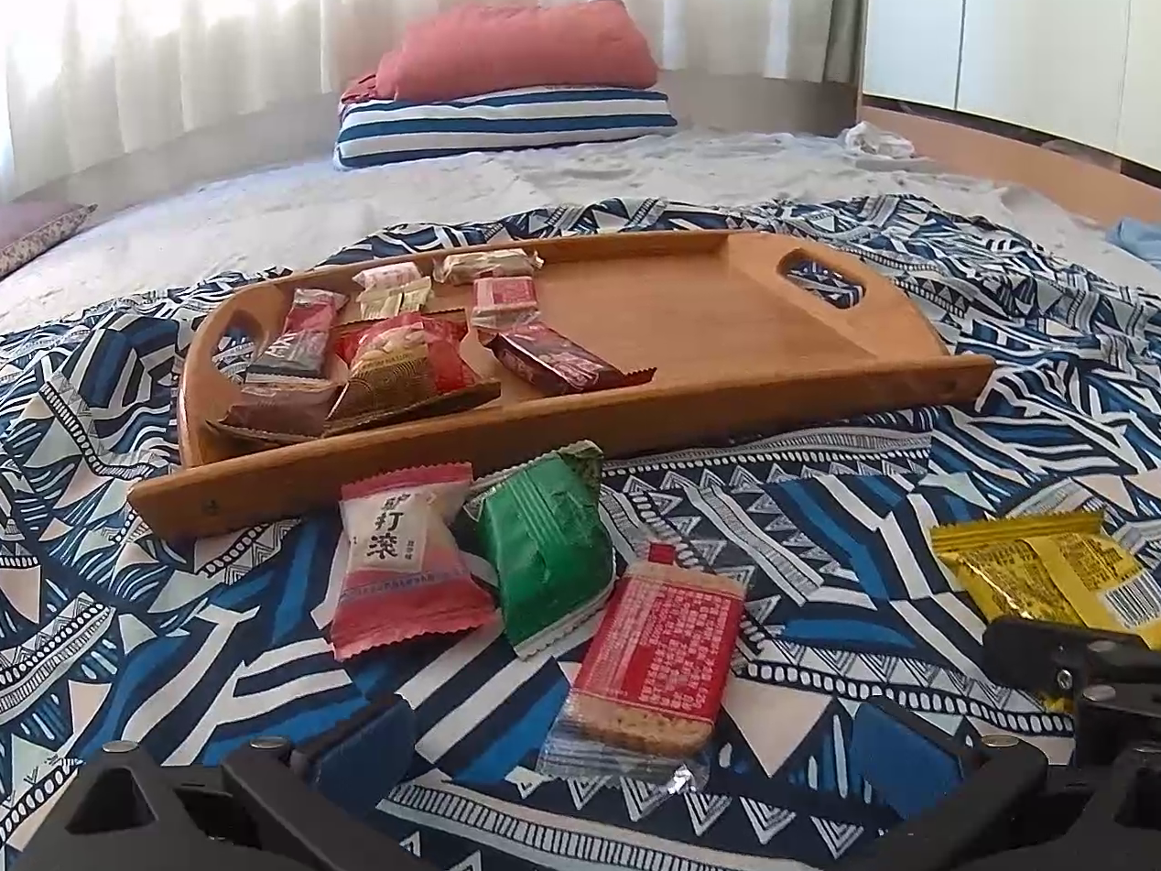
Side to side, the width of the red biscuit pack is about 36 mm.
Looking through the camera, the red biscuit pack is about 171 mm away.
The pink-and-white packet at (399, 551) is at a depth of 182 mm.
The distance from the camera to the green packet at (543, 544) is 189 mm.
